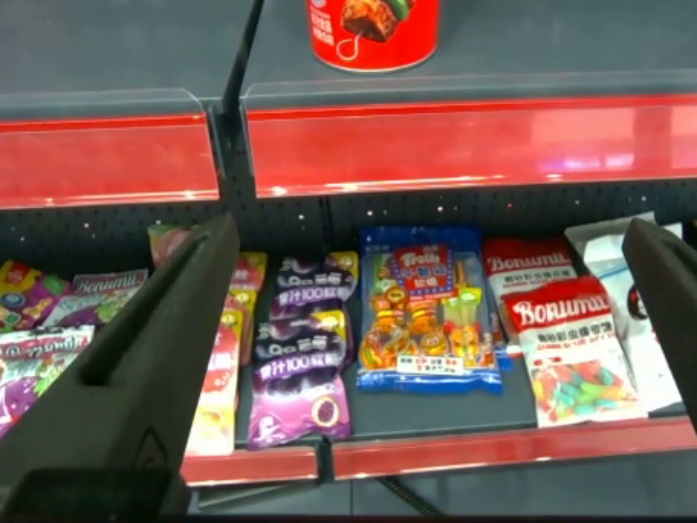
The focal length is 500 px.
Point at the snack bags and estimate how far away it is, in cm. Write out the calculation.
Pixel: (428, 332)
Edges: (363, 309), (488, 309)
Size in pixels = 488 - 363 = 125 px
Physical size ≈ 15.2 cm
Depth = focal length × physical size / size in pixels = 500 × 15.2 / 125 = 60.8 cm
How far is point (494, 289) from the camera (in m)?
0.634
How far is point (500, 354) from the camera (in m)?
0.590
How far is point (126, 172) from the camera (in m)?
0.278
